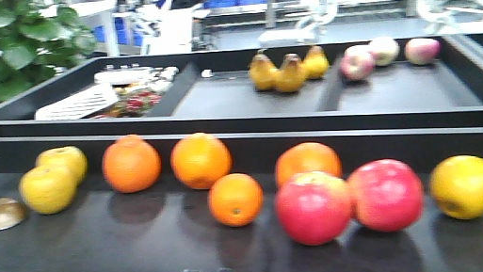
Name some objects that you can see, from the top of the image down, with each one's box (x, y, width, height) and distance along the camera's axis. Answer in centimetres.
red apple: [368, 37, 32, 30]; 135.0 cm
red apple: [405, 38, 36, 27]; 131.9 cm
red apple: [340, 45, 35, 36]; 123.7 cm
yellow pear: [302, 45, 28, 34]; 132.3 cm
yellow pear: [249, 50, 29, 40]; 127.3 cm
yellow pear: [274, 54, 31, 39]; 122.0 cm
orange fruit: [170, 133, 62, 56]; 73.7 cm
orange fruit: [103, 135, 58, 58]; 76.7 cm
orange fruit: [275, 142, 67, 45]; 67.2 cm
yellow apple: [36, 146, 52, 38]; 81.7 cm
red apple: [347, 159, 77, 73]; 56.7 cm
yellow apple: [19, 166, 57, 49]; 73.0 cm
red apple: [275, 171, 77, 75]; 56.4 cm
orange fruit: [208, 173, 56, 54]; 63.0 cm

